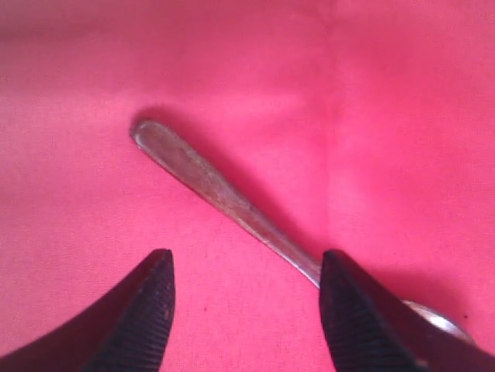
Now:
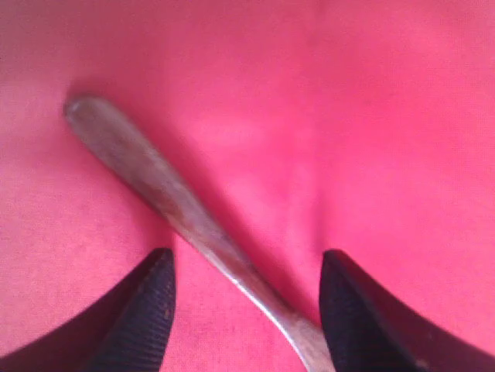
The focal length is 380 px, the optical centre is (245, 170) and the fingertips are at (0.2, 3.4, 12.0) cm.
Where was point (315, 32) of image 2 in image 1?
[330, 21]
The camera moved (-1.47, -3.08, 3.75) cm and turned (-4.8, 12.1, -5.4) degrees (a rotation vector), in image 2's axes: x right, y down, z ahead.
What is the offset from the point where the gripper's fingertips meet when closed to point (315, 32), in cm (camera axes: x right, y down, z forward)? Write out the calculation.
In image 1: (330, 21)
Lens distortion: small
Corrected for the turn = (330, 21) rotated by (4.8, -12.1, 5.4) degrees = (265, -7)
Shift in x = 265 − 315 = -50 px
Pixels from centre = 265 − 245 = 20 px
Depth = (focal length × move right − pixels from centre × move ahead) ÷ shift = (380 × (-1.47) − 20 × 3.75) ÷ (-50) = (-558.6 − 75) ÷ (-50) = -633.6 ÷ (-50) = 12.7 cm
Right of the camera = (x − centre x) × depth ÷ focal length = (315 − 245) × 12.7 ÷ 380 = 2.3 cm
Down from the camera = (y − centre y) × depth ÷ focal length = (32 − 170) × 12.7 ÷ 380 = -4.6 cm
Offset = (right, down, depth) − fingertips = (2.3, -4.6, 12.7) − (0.2, 3.4, 12.0) = (2.1, -8.0, 0.7) cm
Between the fingers? no
